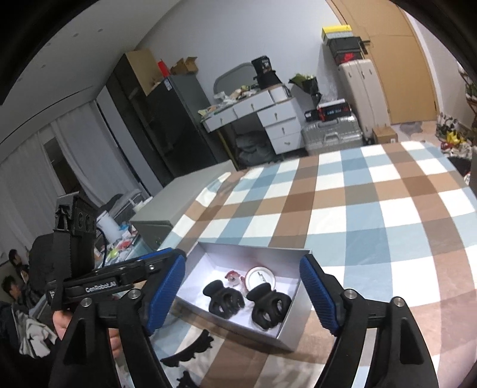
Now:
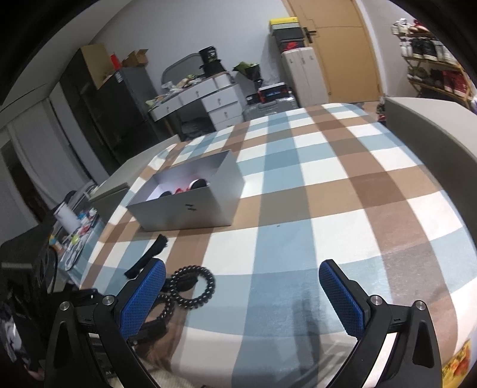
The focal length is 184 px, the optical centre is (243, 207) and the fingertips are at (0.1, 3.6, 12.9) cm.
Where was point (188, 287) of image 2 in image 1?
out of view
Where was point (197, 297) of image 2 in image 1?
out of view
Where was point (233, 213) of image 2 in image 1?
[299, 335]
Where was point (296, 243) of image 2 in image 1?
out of view
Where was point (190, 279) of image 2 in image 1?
out of view
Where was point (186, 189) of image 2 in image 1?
[242, 278]
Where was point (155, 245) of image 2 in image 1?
[199, 340]
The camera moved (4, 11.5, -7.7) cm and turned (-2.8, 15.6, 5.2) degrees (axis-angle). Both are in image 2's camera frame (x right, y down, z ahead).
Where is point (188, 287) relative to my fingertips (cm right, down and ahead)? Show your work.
Same point in image 1: out of view, so can't triangulate
Depth by eye ≈ 18.1 cm
Right of the camera ≈ -6.0 cm
Down from the camera ≈ 8.7 cm
From the fingertips = (right, down, depth) - fingertips = (-6.0, 8.7, 18.1) - (0.1, 3.6, 12.9) = (-6.1, 5.1, 5.2) cm
Between the fingers? no
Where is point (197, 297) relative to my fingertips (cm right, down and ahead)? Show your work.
Same point in image 1: out of view, so can't triangulate
Depth by eye ≈ 16.3 cm
Right of the camera ≈ -4.6 cm
Down from the camera ≈ 9.0 cm
From the fingertips = (right, down, depth) - fingertips = (-4.6, 9.0, 16.3) - (0.1, 3.6, 12.9) = (-4.7, 5.4, 3.4) cm
Between the fingers? no
